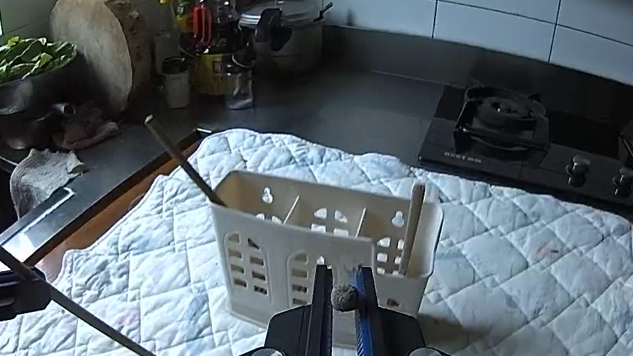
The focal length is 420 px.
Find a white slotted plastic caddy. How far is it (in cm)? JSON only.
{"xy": [276, 228], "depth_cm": 32.0}
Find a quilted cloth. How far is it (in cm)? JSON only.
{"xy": [536, 289], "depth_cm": 44.2}
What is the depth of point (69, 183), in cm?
62.4
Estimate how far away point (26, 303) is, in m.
0.16
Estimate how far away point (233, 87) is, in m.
0.89
